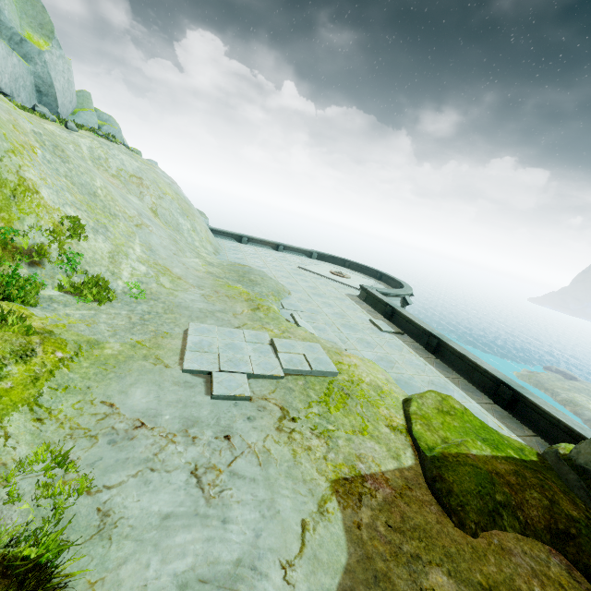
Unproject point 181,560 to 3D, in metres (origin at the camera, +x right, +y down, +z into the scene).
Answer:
(-1.31, 3.03, 3.39)

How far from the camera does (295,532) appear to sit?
4.00m

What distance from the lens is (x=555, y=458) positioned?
6816 millimetres

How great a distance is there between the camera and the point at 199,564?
339 centimetres

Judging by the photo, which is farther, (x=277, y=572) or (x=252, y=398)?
(x=252, y=398)

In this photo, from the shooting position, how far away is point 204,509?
398 cm

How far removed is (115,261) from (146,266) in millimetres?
1143

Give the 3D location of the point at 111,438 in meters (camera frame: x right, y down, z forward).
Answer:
(-2.95, 2.29, 4.73)

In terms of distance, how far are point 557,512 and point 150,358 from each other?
335 inches

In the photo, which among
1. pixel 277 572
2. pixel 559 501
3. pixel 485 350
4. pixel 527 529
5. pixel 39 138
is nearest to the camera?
pixel 277 572

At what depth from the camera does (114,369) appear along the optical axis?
20.0 feet

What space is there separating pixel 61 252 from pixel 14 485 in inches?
277

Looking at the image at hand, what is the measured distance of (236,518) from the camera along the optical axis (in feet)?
13.1

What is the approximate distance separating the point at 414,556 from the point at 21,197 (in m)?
12.3

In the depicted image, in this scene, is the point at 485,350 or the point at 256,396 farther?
the point at 485,350

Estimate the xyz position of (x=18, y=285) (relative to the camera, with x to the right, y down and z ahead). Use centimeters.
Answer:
(-668, -23, 714)

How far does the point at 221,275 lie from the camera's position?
581 inches

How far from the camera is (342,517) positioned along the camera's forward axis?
4.38m

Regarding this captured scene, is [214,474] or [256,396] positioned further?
[256,396]

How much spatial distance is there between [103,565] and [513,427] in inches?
432

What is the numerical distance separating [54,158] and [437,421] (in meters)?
15.0

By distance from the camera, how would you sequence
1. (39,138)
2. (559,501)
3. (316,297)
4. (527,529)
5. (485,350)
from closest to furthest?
(527,529) → (559,501) → (39,138) → (316,297) → (485,350)

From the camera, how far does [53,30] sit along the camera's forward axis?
18578 mm
